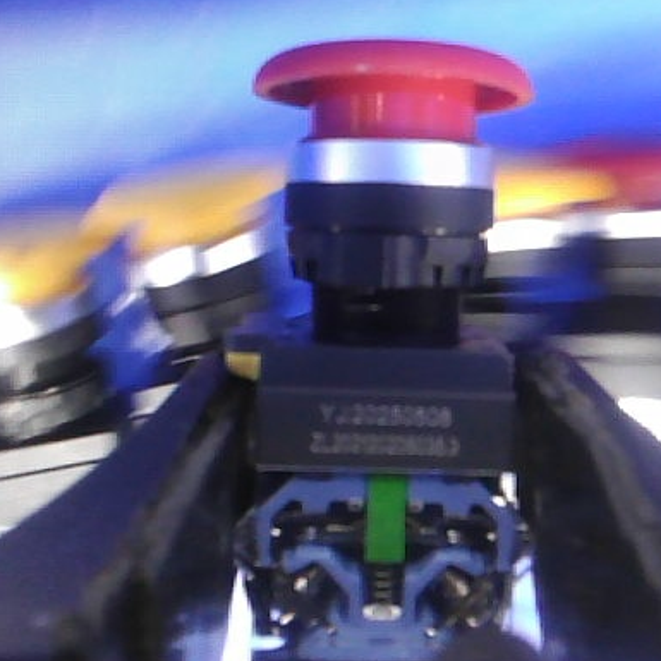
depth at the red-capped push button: 100 mm.
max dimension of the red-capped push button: 35 mm.
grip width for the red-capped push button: 11 mm.
